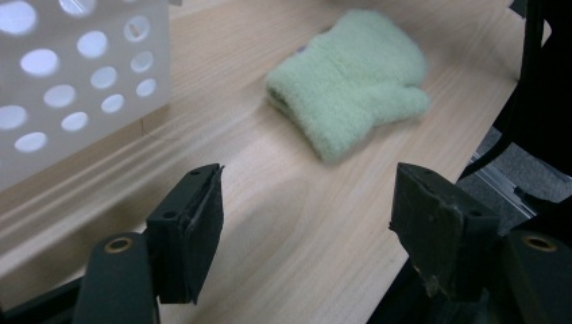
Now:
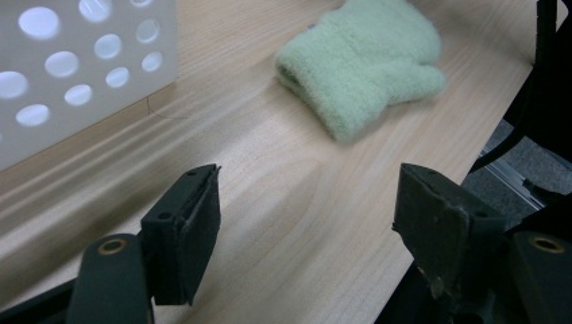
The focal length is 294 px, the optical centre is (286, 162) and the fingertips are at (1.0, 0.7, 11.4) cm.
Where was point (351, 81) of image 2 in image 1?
[338, 104]
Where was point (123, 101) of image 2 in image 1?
[118, 124]
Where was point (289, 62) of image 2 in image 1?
[278, 86]
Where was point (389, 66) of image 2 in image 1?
[374, 89]
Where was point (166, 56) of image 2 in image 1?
[160, 81]
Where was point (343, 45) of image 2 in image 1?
[331, 68]
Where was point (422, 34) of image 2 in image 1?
[408, 57]
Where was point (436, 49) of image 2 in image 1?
[421, 71]
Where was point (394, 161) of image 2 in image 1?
[379, 180]
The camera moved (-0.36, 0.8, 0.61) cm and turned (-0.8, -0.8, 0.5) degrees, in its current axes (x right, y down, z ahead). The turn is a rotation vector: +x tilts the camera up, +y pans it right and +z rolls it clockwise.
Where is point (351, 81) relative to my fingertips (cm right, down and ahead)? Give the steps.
In image 1: (338, 104)
Lens distortion: small
Without the rotation = (338, 104) rotated by (0.8, 0.8, -0.5) degrees = (342, 99)
Parallax in y = 99 - 81 = 18 px
Pixels from centre = 99 - 162 = -63 px
Depth = (focal length · move down - pixels from centre · move ahead) / parallax = (294 · 0.8 - (-63) · 0.61) / 18 = (235.2 - (-38.43)) / 18 = 273.63 / 18 = 15.2 cm
Right of the camera = (x - centre x) · depth / focal length = (351 - 286) · 15.2 / 294 = 3.4 cm
Down from the camera = (y - centre y) · depth / focal length = (81 - 162) · 15.2 / 294 = -4.2 cm
Offset = (right, down, depth) - fingertips = (3.4, -4.2, 15.2) - (1.0, 0.7, 11.4) = (2.4, -4.9, 3.8) cm
Is that point where the fingertips would close? no
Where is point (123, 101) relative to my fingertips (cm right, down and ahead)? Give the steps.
In image 1: (118, 124)
Lens distortion: small
Without the rotation = (118, 124) rotated by (0.8, 0.8, -0.5) degrees = (123, 122)
Parallax in y = 122 - 101 = 21 px
Pixels from centre = 122 - 162 = -40 px
Depth = (focal length · move down - pixels from centre · move ahead) / parallax = (294 · 0.8 - (-40) · 0.61) / 21 = (235.2 - (-24.4)) / 21 = 259.6 / 21 = 12.4 cm
Right of the camera = (x - centre x) · depth / focal length = (123 - 286) · 12.4 / 294 = -6.9 cm
Down from the camera = (y - centre y) · depth / focal length = (101 - 162) · 12.4 / 294 = -2.6 cm
Offset = (right, down, depth) - fingertips = (-6.9, -2.6, 12.4) - (1.0, 0.7, 11.4) = (-7.9, -3.3, 1.0) cm
Is that point where the fingertips would close? no
